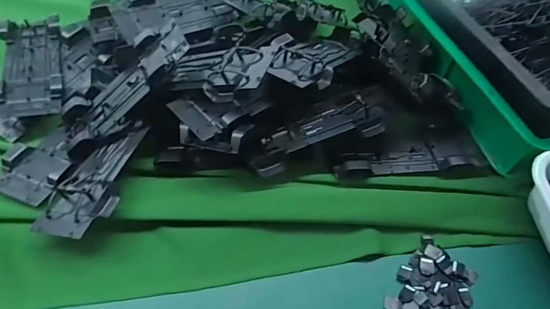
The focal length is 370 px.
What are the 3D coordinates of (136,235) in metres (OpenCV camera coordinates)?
(-0.155, 0.091, 0.422)

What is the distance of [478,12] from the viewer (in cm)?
58.3

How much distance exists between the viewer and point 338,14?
1.831ft

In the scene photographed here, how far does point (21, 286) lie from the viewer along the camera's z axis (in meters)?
0.384

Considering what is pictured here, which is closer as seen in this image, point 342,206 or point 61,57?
point 342,206

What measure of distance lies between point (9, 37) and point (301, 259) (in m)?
0.513

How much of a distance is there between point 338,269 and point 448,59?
332 millimetres

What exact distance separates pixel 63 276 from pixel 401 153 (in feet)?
1.352

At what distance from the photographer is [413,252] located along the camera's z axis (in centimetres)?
41.3

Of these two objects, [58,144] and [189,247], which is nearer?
[189,247]

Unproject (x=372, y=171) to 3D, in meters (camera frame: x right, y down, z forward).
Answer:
(0.117, 0.021, 0.450)

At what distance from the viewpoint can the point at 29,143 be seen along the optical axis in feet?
1.533

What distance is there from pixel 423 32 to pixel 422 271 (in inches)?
13.53

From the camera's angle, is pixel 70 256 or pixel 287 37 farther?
pixel 287 37

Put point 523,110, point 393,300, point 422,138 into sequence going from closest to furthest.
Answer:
point 393,300, point 523,110, point 422,138

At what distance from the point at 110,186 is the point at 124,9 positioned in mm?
250

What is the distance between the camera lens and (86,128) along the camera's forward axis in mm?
457

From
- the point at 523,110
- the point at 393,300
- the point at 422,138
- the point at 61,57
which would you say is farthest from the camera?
the point at 61,57

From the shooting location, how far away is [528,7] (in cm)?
53.3

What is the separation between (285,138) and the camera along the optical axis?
437 mm

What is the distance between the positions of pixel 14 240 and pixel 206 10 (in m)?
0.379

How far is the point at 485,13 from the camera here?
22.59 inches

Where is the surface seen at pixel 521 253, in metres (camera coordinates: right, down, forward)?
(0.291, 0.117, 0.441)
